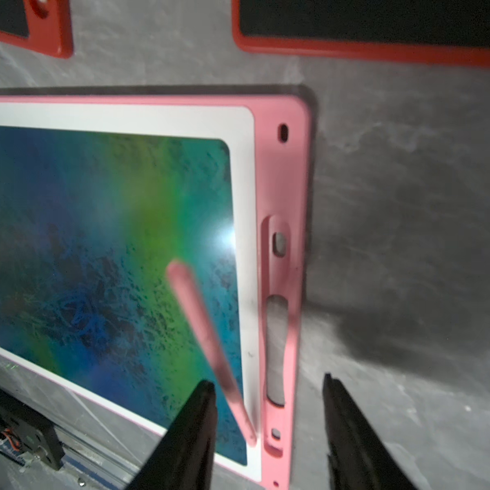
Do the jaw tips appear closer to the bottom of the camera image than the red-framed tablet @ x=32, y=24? yes
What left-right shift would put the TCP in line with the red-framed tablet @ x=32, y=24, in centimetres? left 7.7 centimeters
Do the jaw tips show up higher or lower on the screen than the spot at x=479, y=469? higher
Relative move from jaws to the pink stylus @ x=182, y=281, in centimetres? left 3.1 centimeters, up 2.1 centimeters and forward 3.6 centimeters
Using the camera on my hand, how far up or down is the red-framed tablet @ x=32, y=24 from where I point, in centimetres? up 10.8 centimeters
